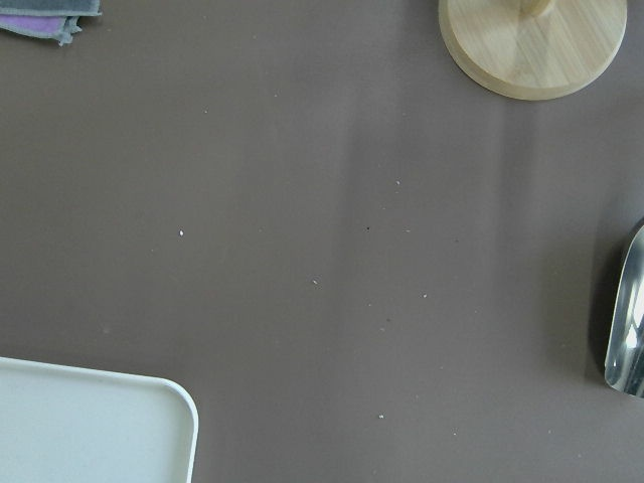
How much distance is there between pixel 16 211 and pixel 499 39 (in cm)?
41.7

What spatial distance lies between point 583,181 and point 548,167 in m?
0.028

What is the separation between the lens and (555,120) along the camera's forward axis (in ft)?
1.231

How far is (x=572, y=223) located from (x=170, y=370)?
333 millimetres

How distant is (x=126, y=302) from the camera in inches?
14.54

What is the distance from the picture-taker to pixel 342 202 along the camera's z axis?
0.373m

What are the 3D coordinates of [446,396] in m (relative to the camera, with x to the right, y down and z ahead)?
(0.093, 0.118, 0.350)

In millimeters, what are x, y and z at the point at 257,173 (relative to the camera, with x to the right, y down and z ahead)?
(-54, -54, 379)

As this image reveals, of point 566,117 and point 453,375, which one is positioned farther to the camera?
point 566,117

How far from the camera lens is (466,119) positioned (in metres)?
0.379

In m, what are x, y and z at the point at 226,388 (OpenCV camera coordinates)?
(-0.074, 0.114, 0.357)

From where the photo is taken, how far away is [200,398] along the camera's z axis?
1.171 feet

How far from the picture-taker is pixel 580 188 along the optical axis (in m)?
0.367

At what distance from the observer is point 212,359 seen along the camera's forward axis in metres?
0.361

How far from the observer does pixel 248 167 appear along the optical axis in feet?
1.248

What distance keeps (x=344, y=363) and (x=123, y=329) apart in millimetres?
176

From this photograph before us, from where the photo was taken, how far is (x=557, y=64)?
0.369 m

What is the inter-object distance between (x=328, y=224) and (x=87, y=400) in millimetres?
231

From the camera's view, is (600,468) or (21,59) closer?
(600,468)

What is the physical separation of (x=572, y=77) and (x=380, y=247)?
0.202m

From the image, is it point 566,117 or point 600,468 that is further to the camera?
point 566,117

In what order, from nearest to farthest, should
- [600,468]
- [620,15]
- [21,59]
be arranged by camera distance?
[600,468] → [620,15] → [21,59]

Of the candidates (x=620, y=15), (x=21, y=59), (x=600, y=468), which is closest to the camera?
(x=600, y=468)
